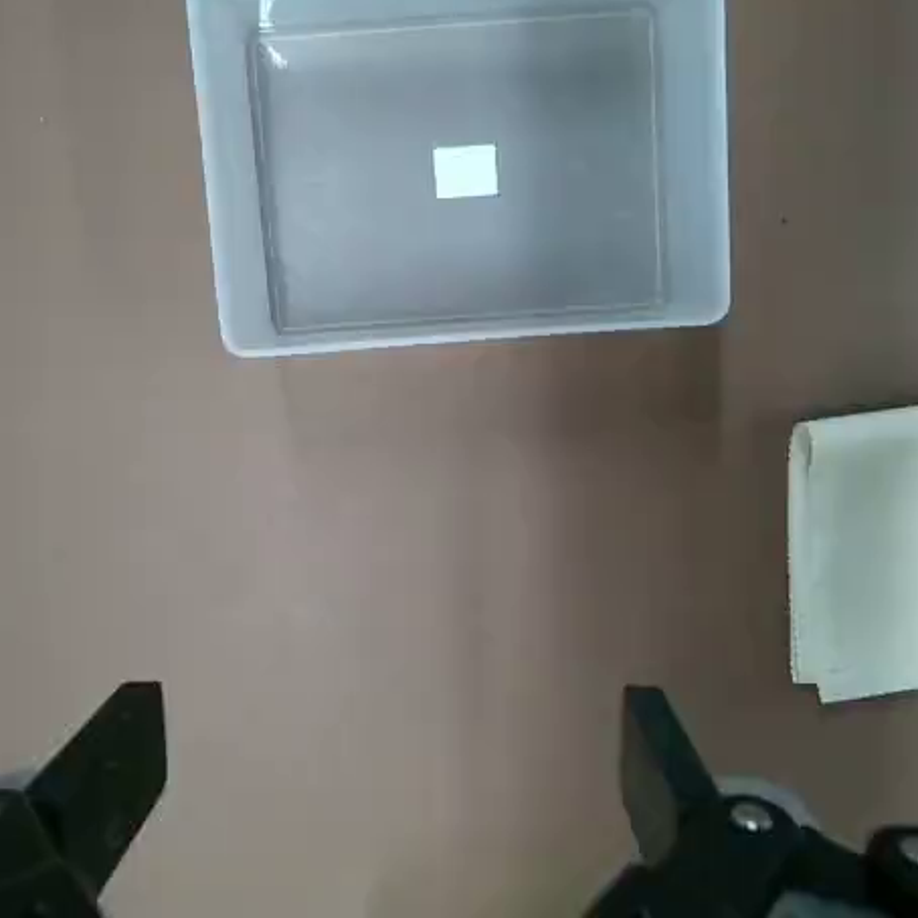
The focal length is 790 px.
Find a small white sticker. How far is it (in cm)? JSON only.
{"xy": [466, 172], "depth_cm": 58.0}
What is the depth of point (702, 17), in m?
0.49
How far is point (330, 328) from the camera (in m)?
0.59
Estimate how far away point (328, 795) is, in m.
0.65
